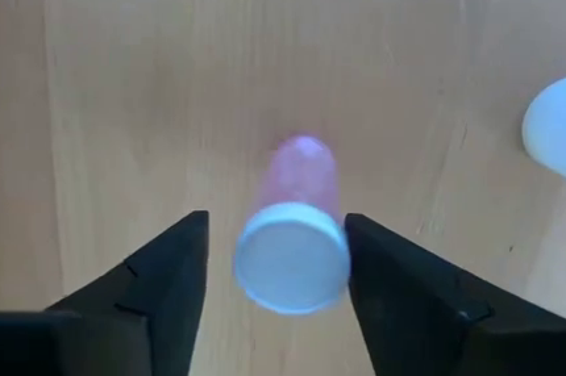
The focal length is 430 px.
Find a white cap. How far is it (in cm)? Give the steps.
Location: (292, 251)
Edge pixels: (234, 258), (349, 258)
Size in the image = 349 - 234 = 115 px
Real size: about 2.4 cm
Distance = focal length * real size / size in the image = 430 * 2.4 / 115 = 9.0 cm
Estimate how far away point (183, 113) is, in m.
0.146
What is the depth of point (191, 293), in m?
0.082
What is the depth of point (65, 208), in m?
0.158
